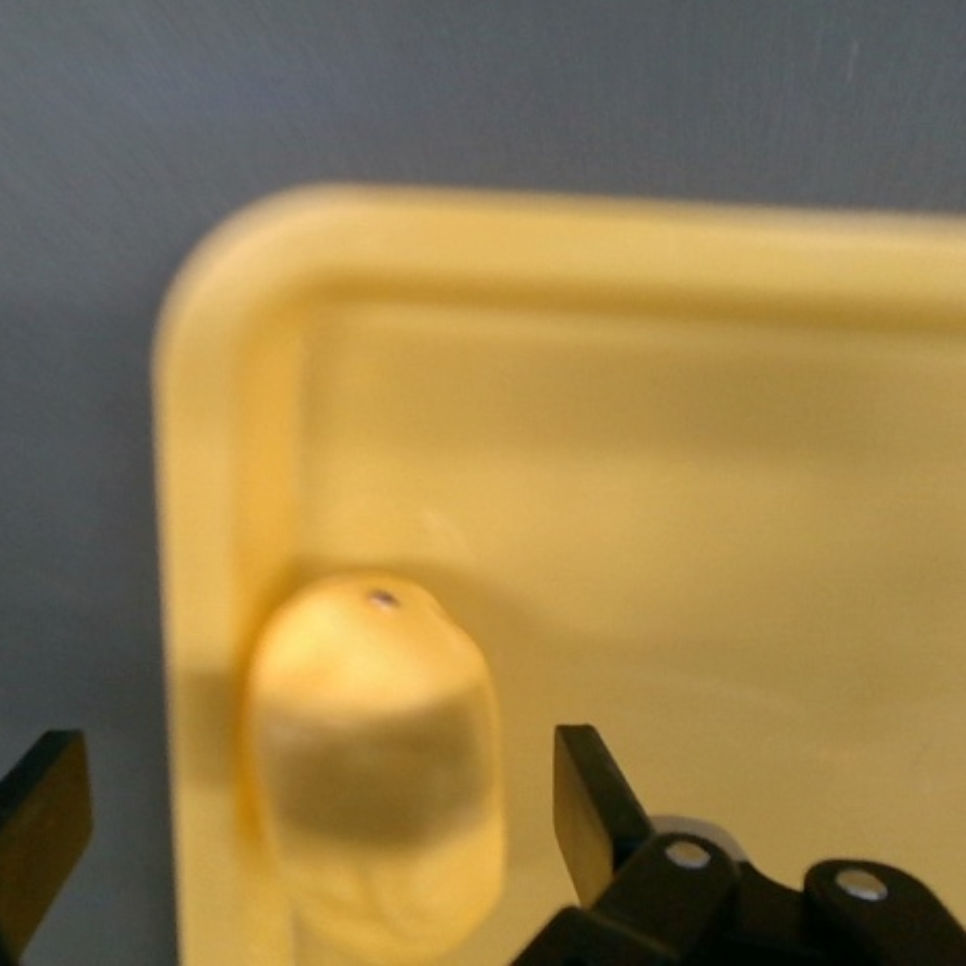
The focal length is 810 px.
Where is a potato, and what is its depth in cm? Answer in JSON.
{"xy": [372, 755], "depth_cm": 16.1}
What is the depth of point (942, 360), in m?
0.176
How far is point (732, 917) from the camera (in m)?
0.097
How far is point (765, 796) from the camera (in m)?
0.213
